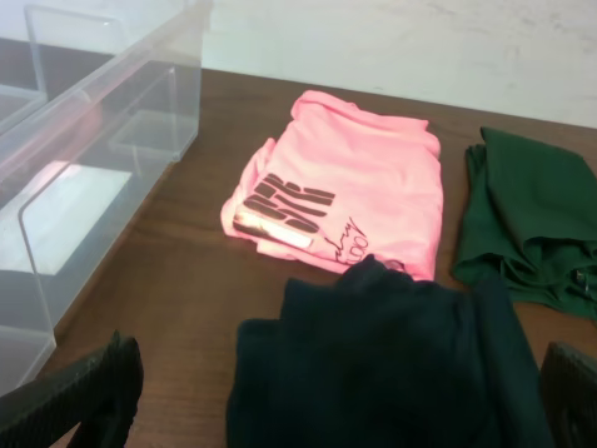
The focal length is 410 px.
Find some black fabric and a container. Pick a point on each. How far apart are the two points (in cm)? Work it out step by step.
Black fabric: at (388, 367), depth: about 24.2 cm
Container: at (30, 142), depth: about 17.2 cm
Gap across the image: about 20.2 cm
Depth gap = 24.2 - 17.2 = 7.0 cm
Distance = sqrt(gap across the image^2 + depth gap^2) = sqrt(20.2^2 + 7.0^2) = 21.4 cm
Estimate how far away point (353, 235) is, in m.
0.321
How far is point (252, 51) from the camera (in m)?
0.566
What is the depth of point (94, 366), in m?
0.078
